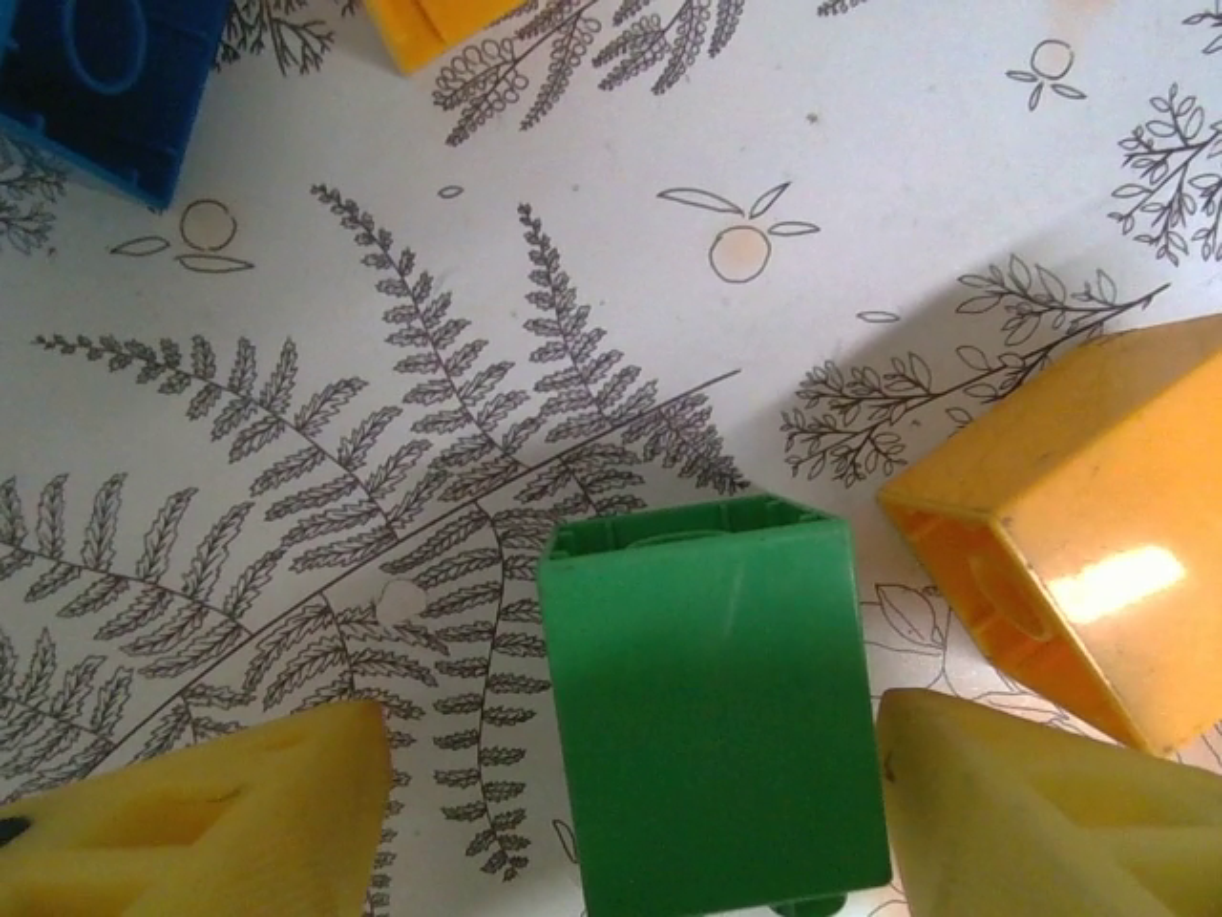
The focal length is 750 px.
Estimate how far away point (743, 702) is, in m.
0.074
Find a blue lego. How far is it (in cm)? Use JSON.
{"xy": [96, 79], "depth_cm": 8.5}
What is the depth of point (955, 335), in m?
0.105
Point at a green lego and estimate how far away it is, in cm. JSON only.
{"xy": [711, 707], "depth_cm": 7.4}
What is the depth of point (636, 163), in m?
0.102
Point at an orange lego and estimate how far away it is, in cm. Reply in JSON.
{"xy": [1077, 537], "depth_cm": 7.5}
